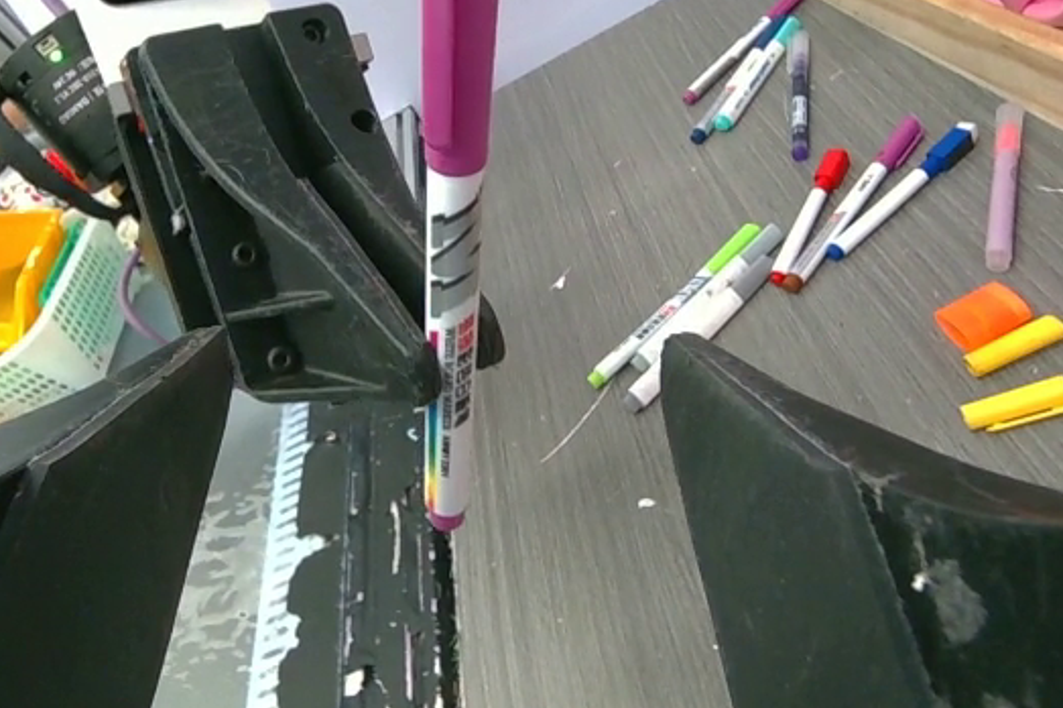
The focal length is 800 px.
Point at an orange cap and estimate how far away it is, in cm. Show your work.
Location: (990, 312)
Endpoints: (971, 294), (995, 338)
Span in the image = sqrt((995 - 971)**2 + (338 - 294)**2) = 50 px
Real span ~ 2.4 cm
Depth = focal length * real span / span in the image = 800 * 2.4 / 50 = 38.4 cm
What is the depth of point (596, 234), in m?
0.579
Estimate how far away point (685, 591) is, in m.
0.369
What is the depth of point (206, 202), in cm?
21.1
